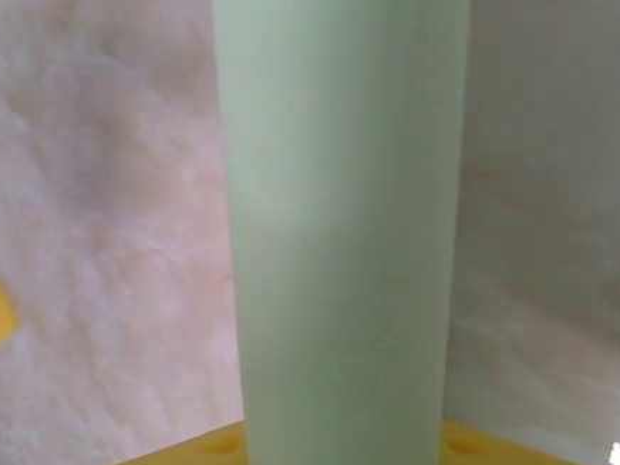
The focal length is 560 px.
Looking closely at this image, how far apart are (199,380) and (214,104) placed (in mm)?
96

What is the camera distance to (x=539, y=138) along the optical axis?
107mm

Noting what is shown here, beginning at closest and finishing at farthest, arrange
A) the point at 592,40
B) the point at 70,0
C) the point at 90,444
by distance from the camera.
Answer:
the point at 592,40, the point at 70,0, the point at 90,444

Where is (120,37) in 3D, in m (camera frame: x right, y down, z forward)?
(-0.067, -0.069, 0.201)

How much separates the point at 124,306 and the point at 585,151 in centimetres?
18.5

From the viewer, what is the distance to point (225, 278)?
0.181 metres

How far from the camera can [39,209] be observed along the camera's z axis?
270mm

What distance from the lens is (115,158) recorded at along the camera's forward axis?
216 mm

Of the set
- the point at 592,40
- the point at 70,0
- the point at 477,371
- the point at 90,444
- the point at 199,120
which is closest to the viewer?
the point at 592,40

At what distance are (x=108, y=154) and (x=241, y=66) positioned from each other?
180 mm

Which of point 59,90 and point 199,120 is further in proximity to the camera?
point 59,90

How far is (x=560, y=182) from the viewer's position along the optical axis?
0.347 feet

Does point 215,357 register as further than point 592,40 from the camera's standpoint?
Yes

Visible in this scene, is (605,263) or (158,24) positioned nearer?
(605,263)

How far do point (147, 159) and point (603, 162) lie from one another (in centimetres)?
15.1

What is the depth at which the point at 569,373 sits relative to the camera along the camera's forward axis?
0.110 m

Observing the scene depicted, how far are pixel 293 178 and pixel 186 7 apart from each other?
0.141 m

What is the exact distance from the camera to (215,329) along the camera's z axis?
0.624ft

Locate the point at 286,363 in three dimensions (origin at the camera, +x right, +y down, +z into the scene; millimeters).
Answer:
(-2, 14, 59)

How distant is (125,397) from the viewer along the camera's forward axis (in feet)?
0.792

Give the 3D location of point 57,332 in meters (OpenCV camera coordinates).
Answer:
(-0.123, 0.049, 0.279)

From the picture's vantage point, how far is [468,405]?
5.02 inches
